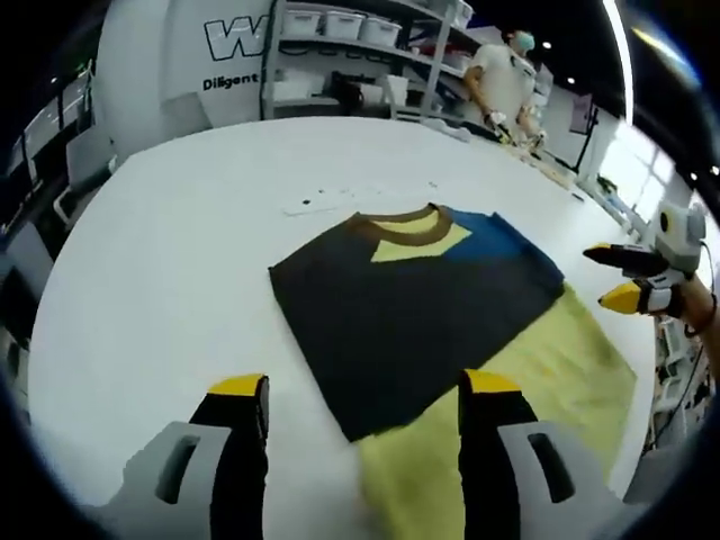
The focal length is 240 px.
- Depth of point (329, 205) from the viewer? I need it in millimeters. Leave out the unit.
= 294
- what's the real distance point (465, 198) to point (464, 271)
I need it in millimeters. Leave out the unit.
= 209
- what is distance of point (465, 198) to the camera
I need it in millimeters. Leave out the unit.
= 382
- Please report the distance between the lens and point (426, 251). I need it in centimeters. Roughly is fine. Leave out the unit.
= 25
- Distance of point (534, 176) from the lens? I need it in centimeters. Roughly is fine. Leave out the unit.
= 75
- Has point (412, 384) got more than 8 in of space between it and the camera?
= no
